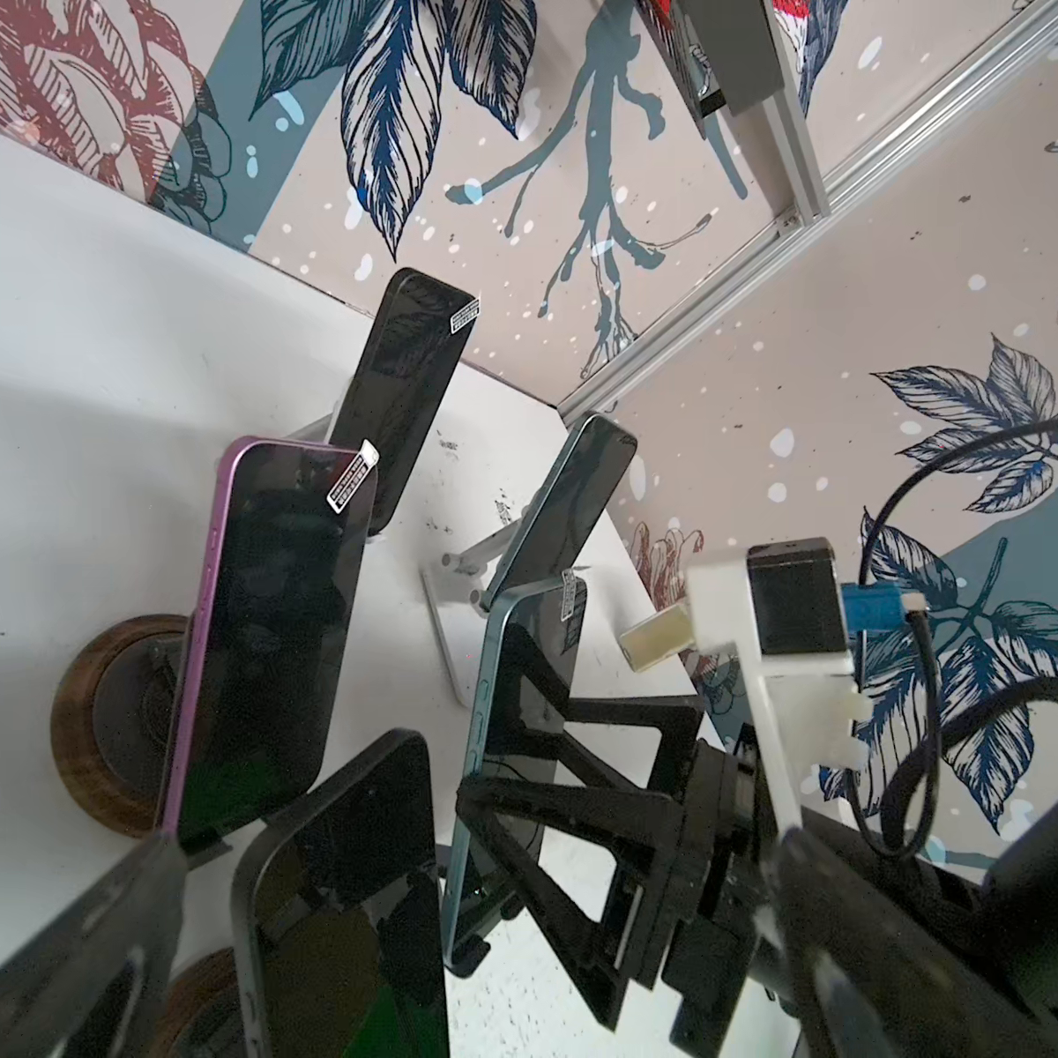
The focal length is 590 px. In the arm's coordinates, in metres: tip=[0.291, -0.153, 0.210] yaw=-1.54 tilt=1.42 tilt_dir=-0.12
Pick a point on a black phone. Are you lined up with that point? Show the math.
Black phone: pixel (427, 314)
Going straight down, the gripper lands at: (236, 968)
Gap right in the picture ≈ -0.004 m
Gap up in the picture ≈ 0.252 m
Picture right, in the arm's axes = (cos(yaw), sin(yaw)) = (cos(-1.54), sin(-1.54)) = (0.031, -1.000)
Picture up, in the arm's axes = (-sin(yaw), cos(yaw)) = (1.000, 0.031)
Move = gap right × picture right + gap up × picture up = -0.004 × (0.031, -1.000) + 0.252 × (1.000, 0.031) = (0.252, 0.012) m
Target = tip + move = (0.291, -0.153) + (0.252, 0.012) = (0.543, -0.141) m
Length of the move = √(0.252² + 0.012²) = 0.252 m
Lined up (within 0.02 m)? 0.252 ≥ 0.02, so no
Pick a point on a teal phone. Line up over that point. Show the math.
Teal phone: pixel (532, 633)
Going straight down, the gripper lands at: (236, 968)
Gap right in the picture ≈ 0.074 m
Gap up in the picture ≈ 0.112 m
Picture right, in the arm's axes = (cos(yaw), sin(yaw)) = (cos(-1.54), sin(-1.54)) = (0.031, -1.000)
Picture up, in the arm's axes = (-sin(yaw), cos(yaw)) = (1.000, 0.031)
Move = gap right × picture right + gap up × picture up = 0.074 × (0.031, -1.000) + 0.112 × (1.000, 0.031) = (0.114, -0.071) m
Target = tip + move = (0.291, -0.153) + (0.114, -0.071) = (0.405, -0.224) m
Length of the move = √(0.114² + (-0.071)²) = 0.134 m
Lined up before moving (within 0.02 m)? 0.134 ≥ 0.02, so no
